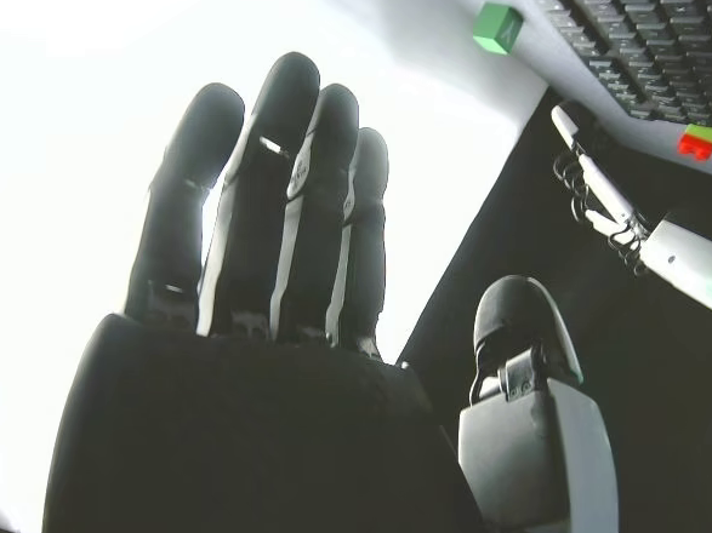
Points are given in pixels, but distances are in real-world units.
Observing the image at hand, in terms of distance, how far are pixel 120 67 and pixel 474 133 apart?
0.386m

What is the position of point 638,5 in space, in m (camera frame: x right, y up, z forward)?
(0.160, 0.148, 0.228)

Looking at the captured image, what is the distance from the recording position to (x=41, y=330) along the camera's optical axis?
15.08 inches

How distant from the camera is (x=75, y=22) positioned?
1.038ft

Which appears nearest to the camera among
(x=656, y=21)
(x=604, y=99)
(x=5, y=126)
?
(x=656, y=21)

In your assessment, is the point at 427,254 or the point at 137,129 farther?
the point at 427,254

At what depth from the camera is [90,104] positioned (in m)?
0.340

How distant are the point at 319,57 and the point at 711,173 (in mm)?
553

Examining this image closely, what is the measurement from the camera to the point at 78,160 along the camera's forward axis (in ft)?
1.149

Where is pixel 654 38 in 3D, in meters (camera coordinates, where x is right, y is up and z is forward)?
(0.186, 0.143, 0.250)

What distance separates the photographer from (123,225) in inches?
15.16

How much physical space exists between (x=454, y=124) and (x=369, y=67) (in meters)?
0.131

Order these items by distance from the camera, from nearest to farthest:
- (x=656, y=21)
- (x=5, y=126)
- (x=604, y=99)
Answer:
(x=656, y=21) → (x=5, y=126) → (x=604, y=99)

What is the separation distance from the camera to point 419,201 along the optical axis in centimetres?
52.7

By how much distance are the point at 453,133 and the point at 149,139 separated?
13.19 inches

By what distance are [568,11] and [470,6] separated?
0.184 m

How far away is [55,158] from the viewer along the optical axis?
34.2 centimetres

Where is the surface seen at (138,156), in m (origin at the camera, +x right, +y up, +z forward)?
(-0.193, 0.097, 0.370)

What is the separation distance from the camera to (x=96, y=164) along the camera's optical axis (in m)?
0.358

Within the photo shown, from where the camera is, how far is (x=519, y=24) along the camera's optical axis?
1.271ft

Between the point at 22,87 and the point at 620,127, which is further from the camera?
the point at 620,127

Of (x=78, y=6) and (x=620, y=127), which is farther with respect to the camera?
(x=620, y=127)

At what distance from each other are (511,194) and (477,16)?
0.255 meters
